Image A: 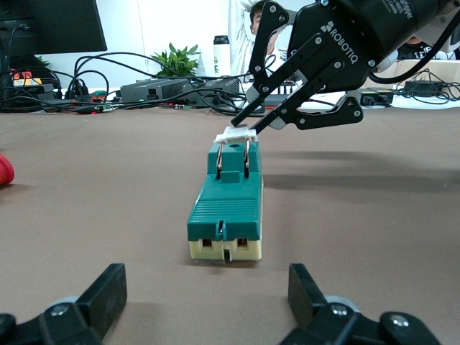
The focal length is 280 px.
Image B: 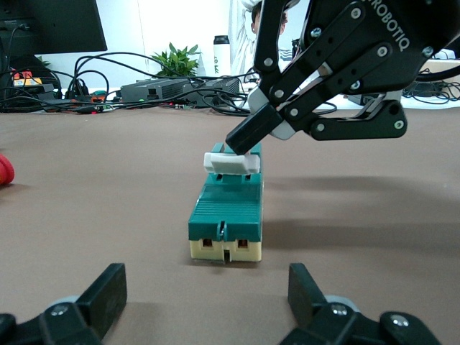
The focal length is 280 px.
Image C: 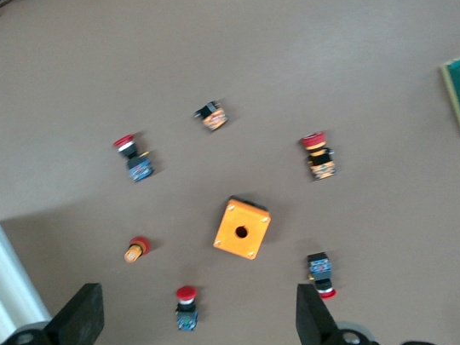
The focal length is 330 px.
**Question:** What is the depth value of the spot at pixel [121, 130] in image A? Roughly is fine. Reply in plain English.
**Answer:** Roughly 51 centimetres.

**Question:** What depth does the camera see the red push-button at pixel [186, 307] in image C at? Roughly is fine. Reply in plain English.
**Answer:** 62 centimetres or so.

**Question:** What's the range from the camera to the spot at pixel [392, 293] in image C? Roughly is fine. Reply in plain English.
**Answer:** The spot at pixel [392, 293] in image C sits about 61 centimetres away.

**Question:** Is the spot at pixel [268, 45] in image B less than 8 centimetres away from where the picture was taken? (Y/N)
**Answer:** N

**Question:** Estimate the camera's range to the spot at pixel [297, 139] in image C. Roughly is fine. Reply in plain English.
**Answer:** The spot at pixel [297, 139] in image C sits about 57 centimetres away.

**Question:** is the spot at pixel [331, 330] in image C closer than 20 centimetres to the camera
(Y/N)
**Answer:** Y

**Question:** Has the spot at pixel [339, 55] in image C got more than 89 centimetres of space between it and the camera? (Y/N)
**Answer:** N

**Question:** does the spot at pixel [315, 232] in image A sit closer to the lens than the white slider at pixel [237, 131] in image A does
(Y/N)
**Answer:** Y

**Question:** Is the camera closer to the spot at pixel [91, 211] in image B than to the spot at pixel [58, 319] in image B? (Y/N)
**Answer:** N

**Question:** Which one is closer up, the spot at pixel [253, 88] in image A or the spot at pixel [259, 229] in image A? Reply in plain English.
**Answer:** Going with the spot at pixel [259, 229] in image A.

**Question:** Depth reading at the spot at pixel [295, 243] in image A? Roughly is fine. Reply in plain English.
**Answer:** The spot at pixel [295, 243] in image A sits about 19 centimetres away.

